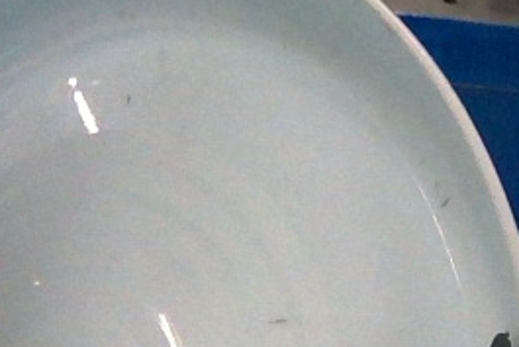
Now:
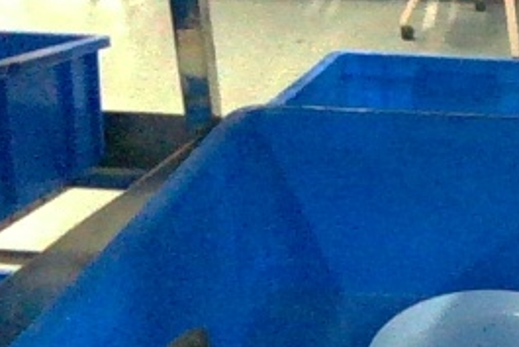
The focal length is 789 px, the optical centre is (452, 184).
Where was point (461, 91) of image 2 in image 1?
[497, 60]
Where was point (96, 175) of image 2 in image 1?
hidden
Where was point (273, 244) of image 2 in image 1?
hidden
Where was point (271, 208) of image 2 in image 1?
hidden
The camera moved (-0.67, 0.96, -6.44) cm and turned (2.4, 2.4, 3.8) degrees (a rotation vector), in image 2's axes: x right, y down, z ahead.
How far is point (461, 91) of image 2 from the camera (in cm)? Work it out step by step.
Match in image 1: (497, 60)
Lens distortion: small
With the camera's turn undone = (497, 60) rotated by (-2.4, -2.4, -3.8) degrees = (457, 92)
Disparity in x = 457 − 461 = -4 px, too small to triangulate
Depth by eye ≈ 107.5 cm
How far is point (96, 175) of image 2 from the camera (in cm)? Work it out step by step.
Match in image 1: hidden, so can't triangulate
Depth by eye ≈ 109.0 cm
